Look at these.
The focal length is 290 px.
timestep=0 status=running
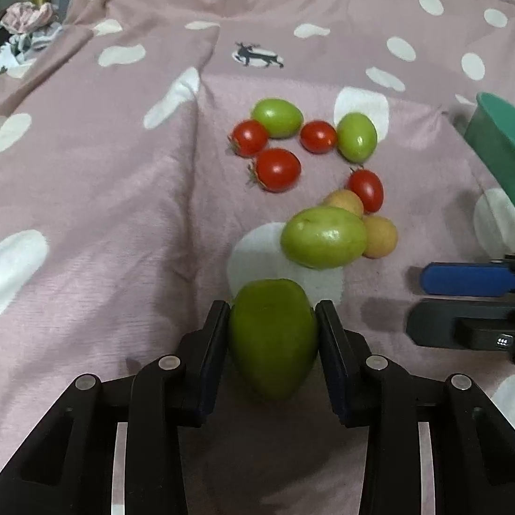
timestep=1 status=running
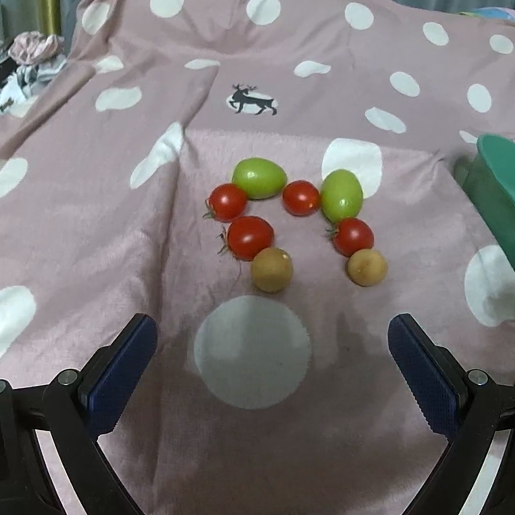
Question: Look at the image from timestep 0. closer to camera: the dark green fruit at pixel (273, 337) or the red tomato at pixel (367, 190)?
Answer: the dark green fruit

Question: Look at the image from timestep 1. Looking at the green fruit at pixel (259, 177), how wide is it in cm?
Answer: 4 centimetres

